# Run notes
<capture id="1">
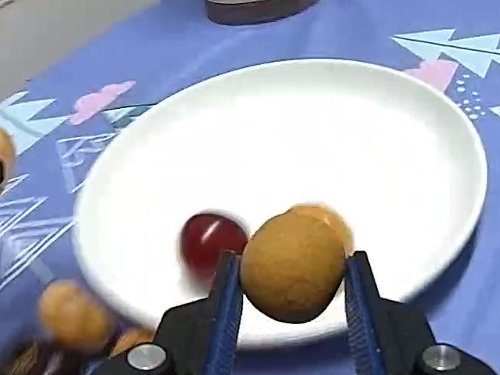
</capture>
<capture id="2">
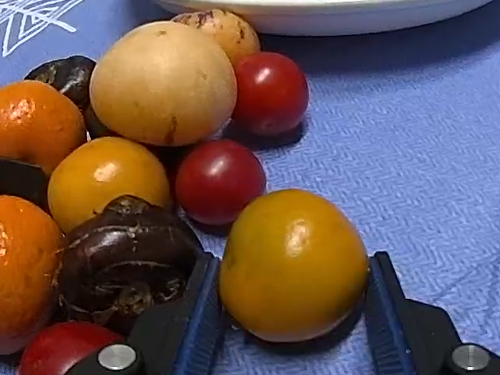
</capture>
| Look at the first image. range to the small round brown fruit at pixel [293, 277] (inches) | 4 |
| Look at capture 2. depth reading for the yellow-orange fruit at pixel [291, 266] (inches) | 4 |
